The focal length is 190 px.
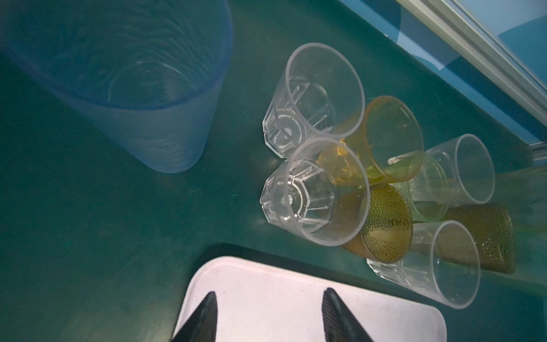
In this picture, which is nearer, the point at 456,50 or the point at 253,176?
the point at 253,176

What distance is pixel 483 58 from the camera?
0.314m

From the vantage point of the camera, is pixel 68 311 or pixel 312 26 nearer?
pixel 68 311

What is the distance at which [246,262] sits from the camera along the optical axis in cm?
20.3

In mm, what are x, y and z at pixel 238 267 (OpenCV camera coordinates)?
(-34, 80, 204)

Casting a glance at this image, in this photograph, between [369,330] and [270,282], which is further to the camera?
[369,330]

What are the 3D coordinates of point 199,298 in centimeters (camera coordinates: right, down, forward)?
(-6.9, 10.1, 18.7)

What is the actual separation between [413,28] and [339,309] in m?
0.449

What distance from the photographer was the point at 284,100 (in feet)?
0.530

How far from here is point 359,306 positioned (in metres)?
0.252

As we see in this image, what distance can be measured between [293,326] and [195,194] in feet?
0.574

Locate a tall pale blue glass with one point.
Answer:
[133,88]

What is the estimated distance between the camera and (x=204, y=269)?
0.615ft

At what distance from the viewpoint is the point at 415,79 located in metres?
0.366

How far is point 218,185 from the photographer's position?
0.692ft

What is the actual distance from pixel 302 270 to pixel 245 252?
2.95 inches

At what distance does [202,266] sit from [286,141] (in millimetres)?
142

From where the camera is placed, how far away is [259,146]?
23.3 centimetres
